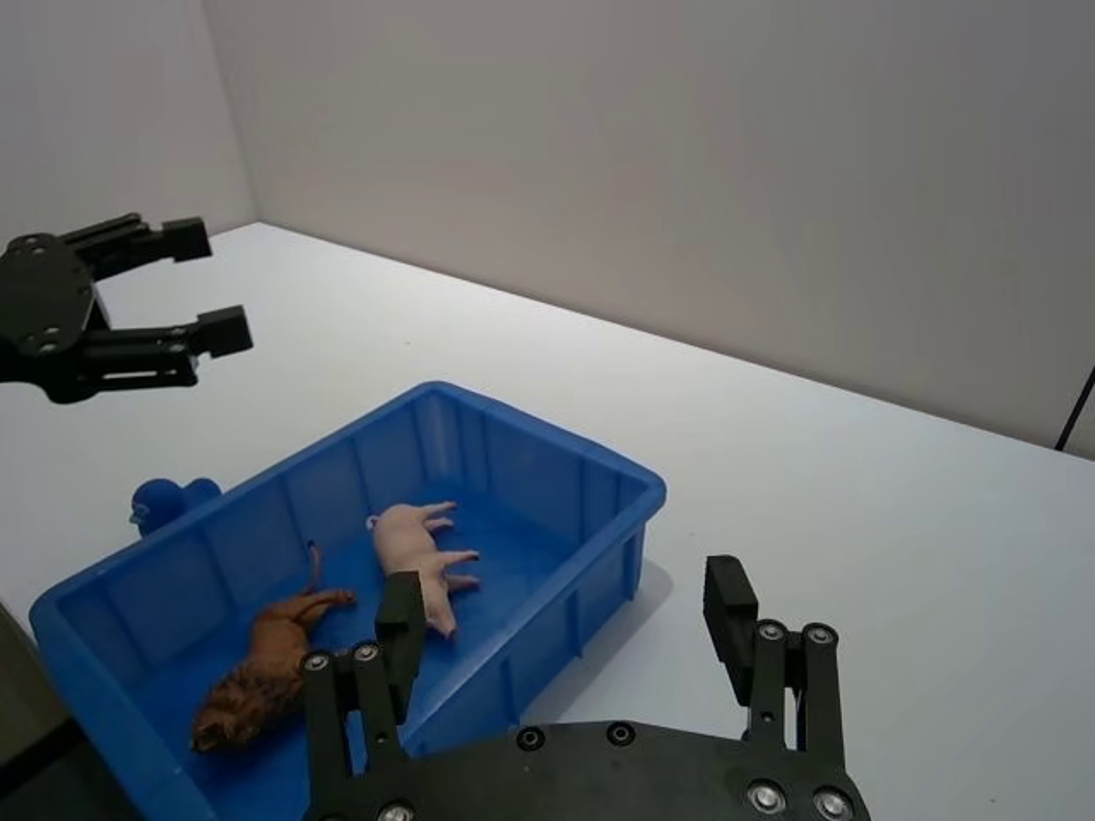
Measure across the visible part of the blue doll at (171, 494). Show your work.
True size ≈ 4.7 cm
Edges: (131, 517), (201, 478)
Apparent size = √((201 - 131)² + (517 - 478)²) = 80 px
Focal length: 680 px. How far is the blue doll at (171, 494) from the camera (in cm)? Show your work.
Distance from the camera = focal length × true size / apparent size = 680 × 4.7 / 80 = 40.0 cm
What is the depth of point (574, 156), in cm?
59.7
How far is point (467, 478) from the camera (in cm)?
44.0
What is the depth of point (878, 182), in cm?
46.1
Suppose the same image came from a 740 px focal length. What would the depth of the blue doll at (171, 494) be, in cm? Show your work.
Distance from the camera = focal length × true size / apparent size = 740 × 4.7 / 80 = 43.5 cm
